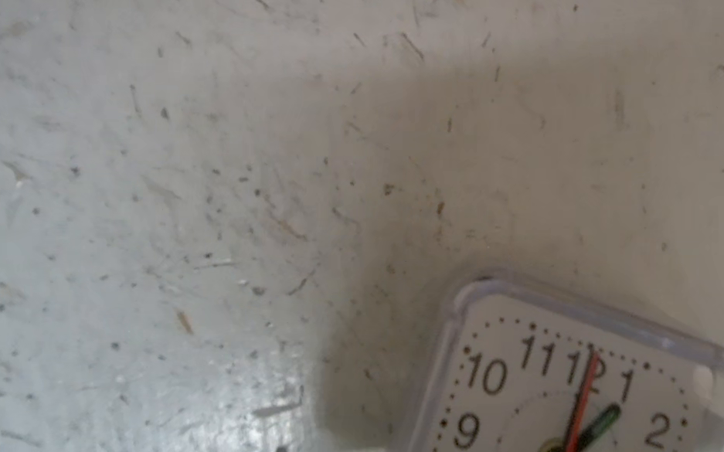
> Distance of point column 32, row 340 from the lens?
I'd estimate 134 millimeters.
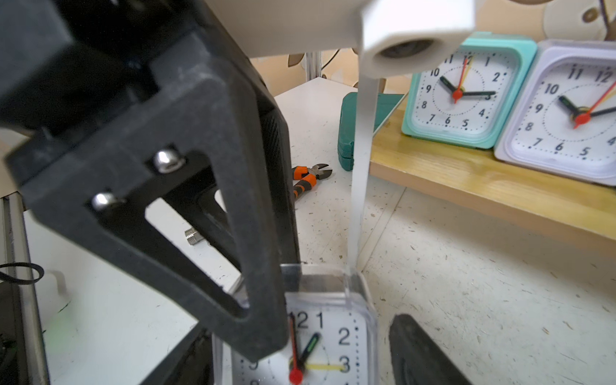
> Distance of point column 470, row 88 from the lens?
I'd estimate 160 millimeters.
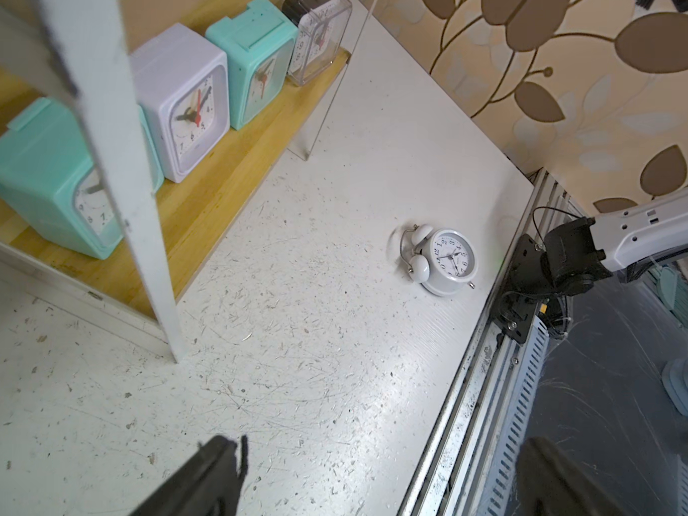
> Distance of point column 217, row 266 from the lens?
I'd estimate 384 millimeters.
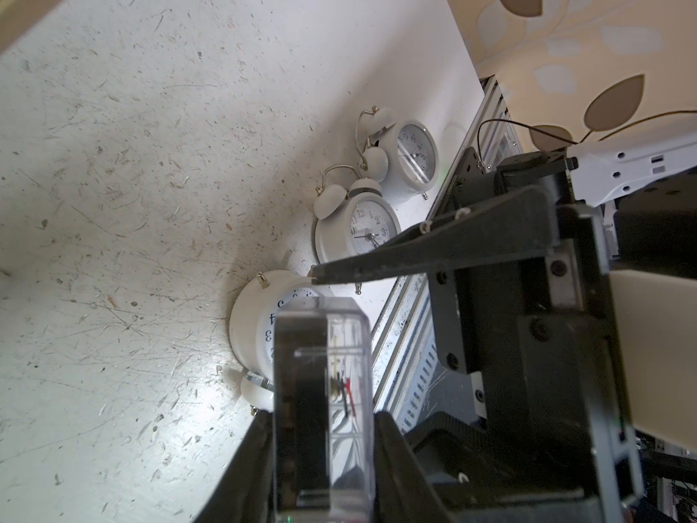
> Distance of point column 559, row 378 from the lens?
I'd estimate 105 millimeters.
